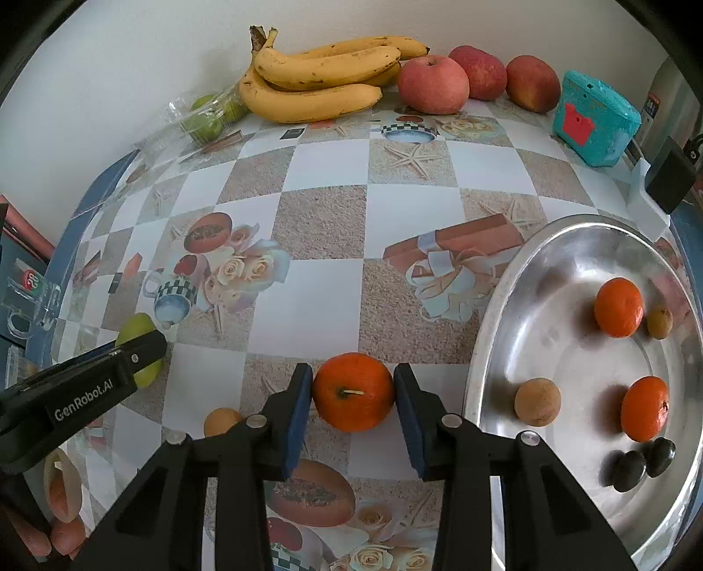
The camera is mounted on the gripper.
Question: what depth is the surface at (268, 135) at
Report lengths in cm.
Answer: 23.7 cm

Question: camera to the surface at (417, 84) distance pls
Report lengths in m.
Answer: 0.183 m

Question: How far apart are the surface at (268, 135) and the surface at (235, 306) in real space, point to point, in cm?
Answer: 19.4 cm

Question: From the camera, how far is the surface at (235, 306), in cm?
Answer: 16.5 cm

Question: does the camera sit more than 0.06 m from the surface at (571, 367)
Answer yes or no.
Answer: yes

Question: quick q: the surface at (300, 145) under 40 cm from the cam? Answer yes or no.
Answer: yes

